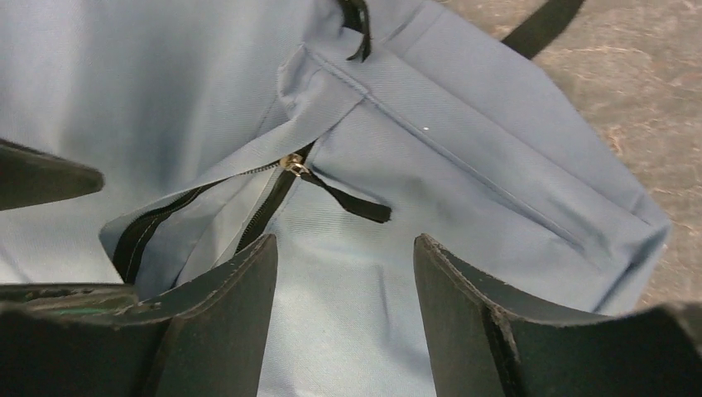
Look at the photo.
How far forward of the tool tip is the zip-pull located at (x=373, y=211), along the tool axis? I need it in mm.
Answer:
Approx. 34 millimeters.
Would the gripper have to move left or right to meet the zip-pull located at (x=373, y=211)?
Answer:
Right.
